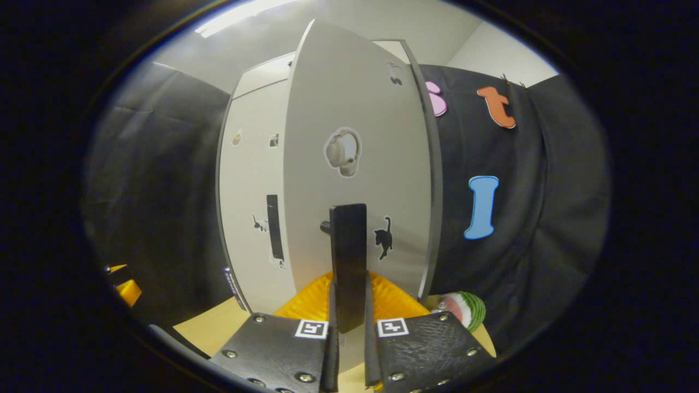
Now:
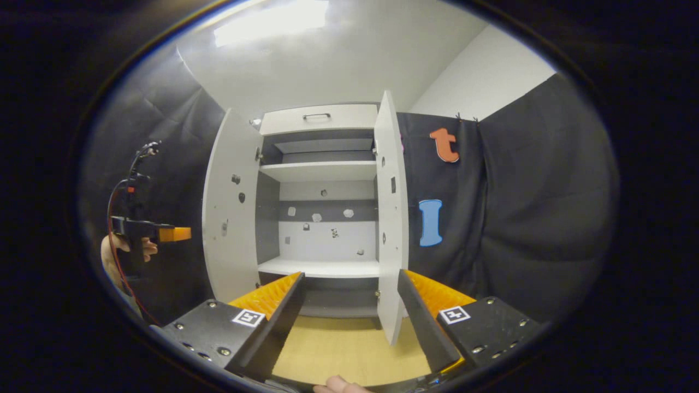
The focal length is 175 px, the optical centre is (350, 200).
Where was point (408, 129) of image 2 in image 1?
[448, 83]
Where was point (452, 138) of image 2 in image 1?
[504, 100]
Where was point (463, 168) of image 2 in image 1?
[521, 138]
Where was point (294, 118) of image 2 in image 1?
[277, 68]
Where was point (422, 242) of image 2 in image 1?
[469, 233]
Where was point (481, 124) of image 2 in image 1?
[530, 91]
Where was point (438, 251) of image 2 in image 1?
[487, 245]
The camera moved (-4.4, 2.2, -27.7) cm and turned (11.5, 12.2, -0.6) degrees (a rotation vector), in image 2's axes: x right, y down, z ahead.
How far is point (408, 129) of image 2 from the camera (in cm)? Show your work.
Same point in image 1: (448, 83)
Lens distortion: too large to triangulate
Depth by eye ≈ 105.5 cm
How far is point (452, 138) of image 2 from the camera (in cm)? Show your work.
Same point in image 1: (504, 100)
Lens distortion: too large to triangulate
Depth by eye ≈ 101.0 cm
